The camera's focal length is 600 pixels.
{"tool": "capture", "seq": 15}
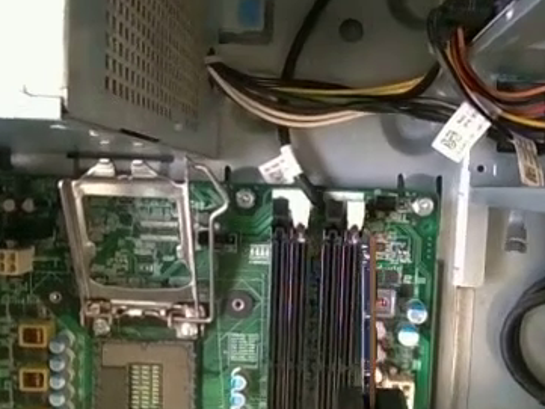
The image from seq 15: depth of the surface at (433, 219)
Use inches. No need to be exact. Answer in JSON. {"value_in": 9}
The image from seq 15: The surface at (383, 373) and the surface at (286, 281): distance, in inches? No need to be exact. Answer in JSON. {"value_in": 2}
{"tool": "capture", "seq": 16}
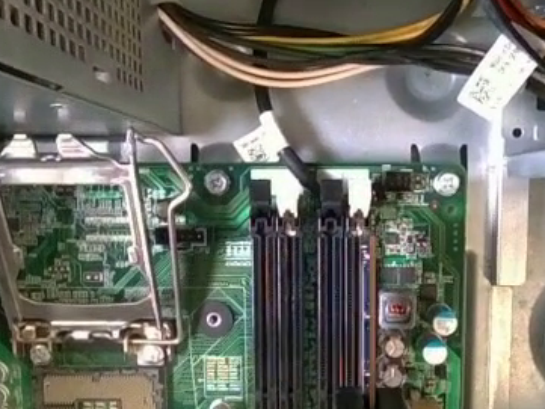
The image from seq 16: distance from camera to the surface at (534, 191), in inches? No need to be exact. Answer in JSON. {"value_in": 8}
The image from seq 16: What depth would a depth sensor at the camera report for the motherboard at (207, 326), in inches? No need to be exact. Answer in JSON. {"value_in": 8}
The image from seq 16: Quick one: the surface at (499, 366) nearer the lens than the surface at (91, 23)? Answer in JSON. {"value": false}
